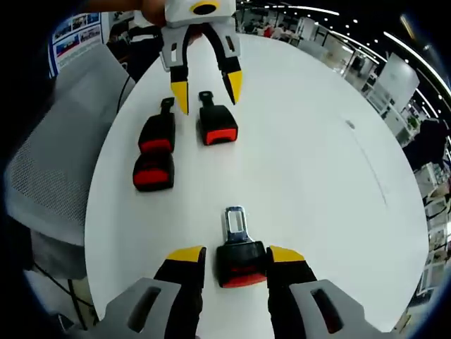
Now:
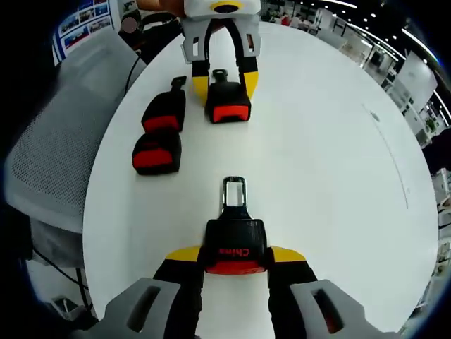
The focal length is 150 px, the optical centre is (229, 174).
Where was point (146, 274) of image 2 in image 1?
[146, 276]
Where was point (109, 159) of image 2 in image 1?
[107, 177]
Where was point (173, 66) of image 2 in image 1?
[161, 85]
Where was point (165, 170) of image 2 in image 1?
[161, 187]
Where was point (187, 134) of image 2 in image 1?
[178, 154]
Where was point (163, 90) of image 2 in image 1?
[154, 112]
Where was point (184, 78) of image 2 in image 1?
[172, 99]
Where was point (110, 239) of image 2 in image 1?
[114, 248]
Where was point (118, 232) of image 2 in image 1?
[122, 242]
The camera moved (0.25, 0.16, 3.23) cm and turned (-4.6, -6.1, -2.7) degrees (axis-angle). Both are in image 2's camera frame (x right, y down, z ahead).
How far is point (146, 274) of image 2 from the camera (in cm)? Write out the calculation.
Match in image 1: (146, 276)
Lens distortion: too large to triangulate
Depth ≈ 11.1 cm
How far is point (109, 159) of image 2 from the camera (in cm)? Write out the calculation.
Match in image 1: (107, 177)
Lens distortion: too large to triangulate
Depth ≈ 16.5 cm
